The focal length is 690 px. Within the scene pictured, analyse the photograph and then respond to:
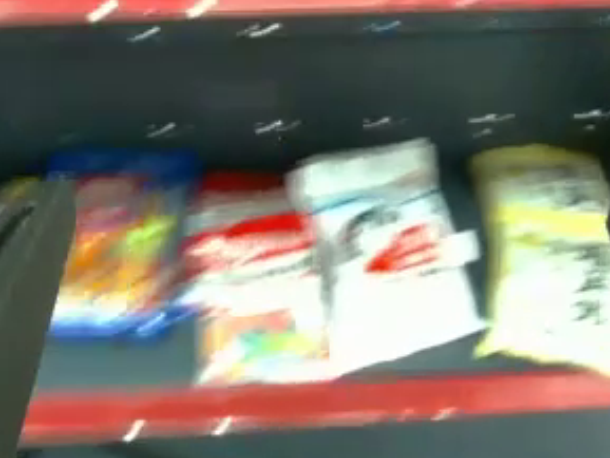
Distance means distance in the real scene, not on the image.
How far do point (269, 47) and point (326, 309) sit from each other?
279mm

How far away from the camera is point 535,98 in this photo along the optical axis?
788 mm

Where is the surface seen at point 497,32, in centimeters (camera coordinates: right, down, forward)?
(20.0, -20.4, 72.7)

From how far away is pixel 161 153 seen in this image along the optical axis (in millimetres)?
794

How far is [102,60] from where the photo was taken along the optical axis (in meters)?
0.724

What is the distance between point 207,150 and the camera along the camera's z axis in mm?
810

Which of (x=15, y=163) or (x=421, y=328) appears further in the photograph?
(x=15, y=163)

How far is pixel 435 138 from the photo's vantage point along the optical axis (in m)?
0.819

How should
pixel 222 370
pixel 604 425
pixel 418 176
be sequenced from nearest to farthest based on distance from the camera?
pixel 222 370, pixel 418 176, pixel 604 425

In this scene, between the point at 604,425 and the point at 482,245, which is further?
the point at 604,425

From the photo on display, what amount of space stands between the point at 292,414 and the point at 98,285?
0.727ft

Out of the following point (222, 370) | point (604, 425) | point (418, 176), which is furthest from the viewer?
point (604, 425)

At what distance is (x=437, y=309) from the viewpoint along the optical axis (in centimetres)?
65.8

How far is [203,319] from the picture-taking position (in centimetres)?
66.0

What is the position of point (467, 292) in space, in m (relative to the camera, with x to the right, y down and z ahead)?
(0.156, 0.062, 0.670)

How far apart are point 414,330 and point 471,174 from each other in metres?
0.255

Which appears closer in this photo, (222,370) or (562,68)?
(222,370)

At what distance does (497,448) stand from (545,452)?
70 millimetres

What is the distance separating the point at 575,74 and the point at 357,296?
0.358 m

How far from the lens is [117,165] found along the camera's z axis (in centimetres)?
76.3

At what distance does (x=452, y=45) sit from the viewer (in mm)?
734

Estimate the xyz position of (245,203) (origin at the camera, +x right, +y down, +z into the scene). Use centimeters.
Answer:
(-6.5, -2.7, 75.6)

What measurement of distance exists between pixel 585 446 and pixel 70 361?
76.1 cm
